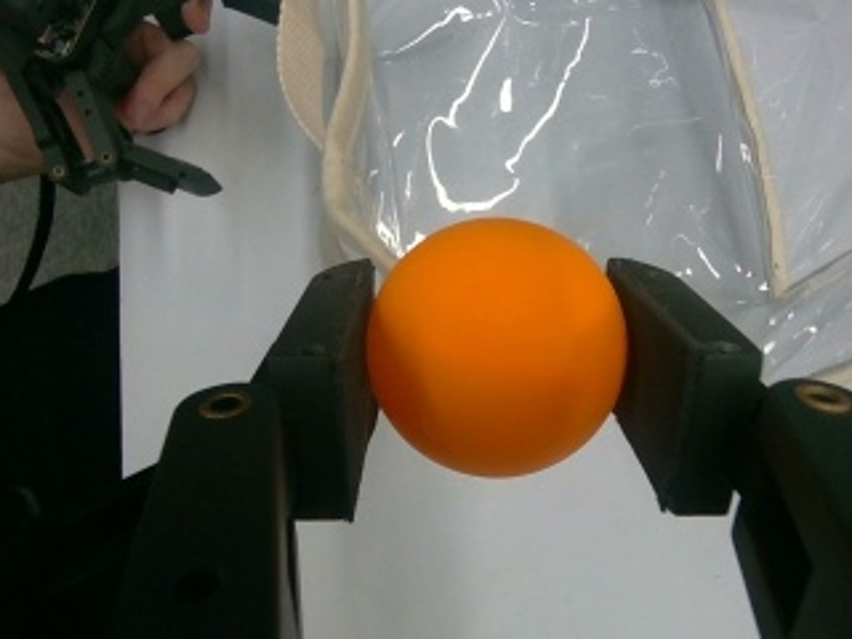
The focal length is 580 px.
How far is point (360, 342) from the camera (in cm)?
9.4
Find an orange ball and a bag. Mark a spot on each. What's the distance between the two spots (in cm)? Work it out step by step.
Orange ball: at (493, 326), depth ≈ 8.9 cm
Bag: at (725, 137), depth ≈ 33.8 cm
Offset across the image ≈ 19.1 cm
Depth offset = 33.8 − 8.9 = 24.9 cm
Total distance = √(offset across the image² + depth offset²) = √(19.1² + 24.9²) = 31.4 cm
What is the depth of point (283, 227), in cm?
35.4
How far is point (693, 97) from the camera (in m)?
0.343
